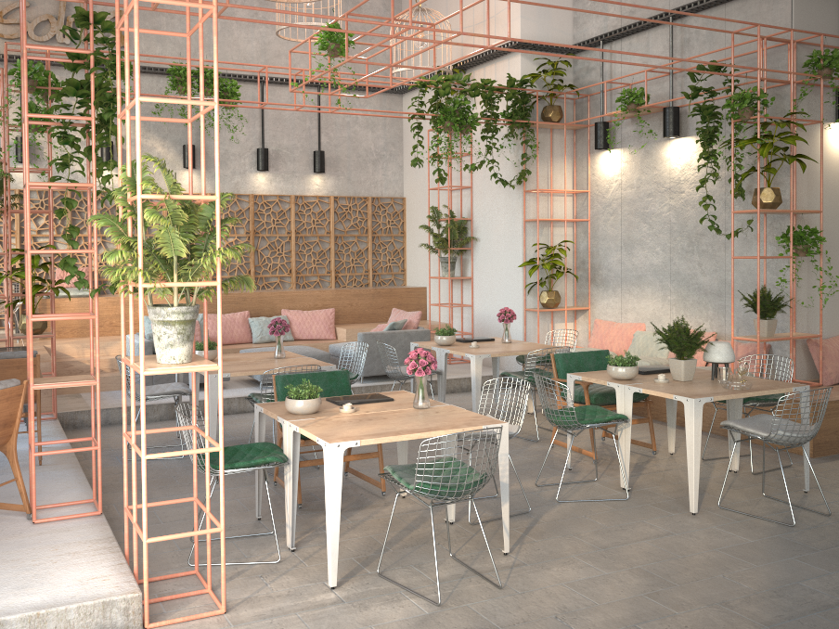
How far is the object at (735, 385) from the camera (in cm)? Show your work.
Edge pixels: (725, 386), (751, 383)
Actual span ≈ 20.2 cm
Span in the image = √((751 − 725)² + (386 − 383)²) = 26 px
Focal length ≈ 820 px
Distance from the camera = focal length × actual span ÷ span in the image = 820 × 20.2 ÷ 26 = 637.1 cm
